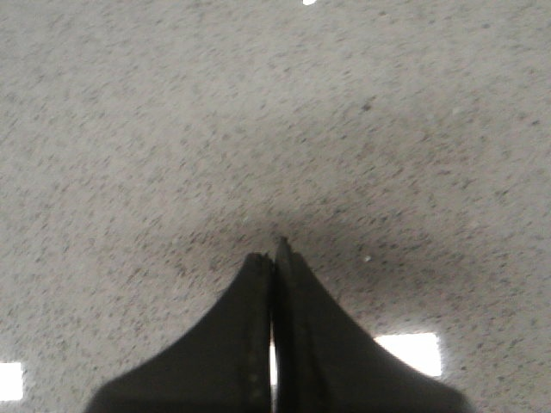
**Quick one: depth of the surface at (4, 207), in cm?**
28.9 cm.

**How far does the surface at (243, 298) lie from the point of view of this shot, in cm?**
9.2 cm.

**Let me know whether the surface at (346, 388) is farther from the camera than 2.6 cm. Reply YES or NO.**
YES.

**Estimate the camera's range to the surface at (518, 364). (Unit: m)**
0.230 m.

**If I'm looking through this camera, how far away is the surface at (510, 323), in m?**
0.235 m.

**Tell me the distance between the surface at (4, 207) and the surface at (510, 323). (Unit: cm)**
32.4 cm.

